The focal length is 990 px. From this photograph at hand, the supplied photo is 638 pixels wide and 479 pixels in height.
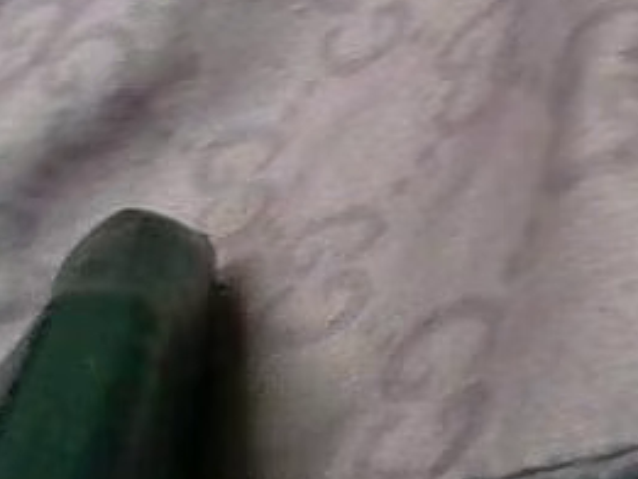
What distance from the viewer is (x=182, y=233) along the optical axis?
0.084 m

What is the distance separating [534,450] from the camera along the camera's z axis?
0.205 ft

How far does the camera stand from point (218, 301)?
4.02 inches

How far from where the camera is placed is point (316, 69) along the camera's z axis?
0.123m

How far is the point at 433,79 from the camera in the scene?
0.364 ft

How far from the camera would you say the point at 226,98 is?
0.126 metres

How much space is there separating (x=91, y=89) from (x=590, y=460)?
8.8 cm

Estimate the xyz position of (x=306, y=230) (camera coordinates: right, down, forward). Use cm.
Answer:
(-0.1, -0.1, 10.7)

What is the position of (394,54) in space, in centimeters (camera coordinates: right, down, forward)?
(0.9, -2.2, 11.7)

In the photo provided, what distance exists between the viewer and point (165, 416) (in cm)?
7.1

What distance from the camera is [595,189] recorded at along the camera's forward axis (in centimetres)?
6.6

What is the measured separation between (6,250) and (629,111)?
0.261ft

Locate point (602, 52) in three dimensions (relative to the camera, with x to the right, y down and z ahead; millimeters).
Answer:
(21, -14, 72)

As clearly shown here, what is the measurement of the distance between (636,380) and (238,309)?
0.164 ft

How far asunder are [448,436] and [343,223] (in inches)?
1.46

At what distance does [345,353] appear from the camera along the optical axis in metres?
0.088
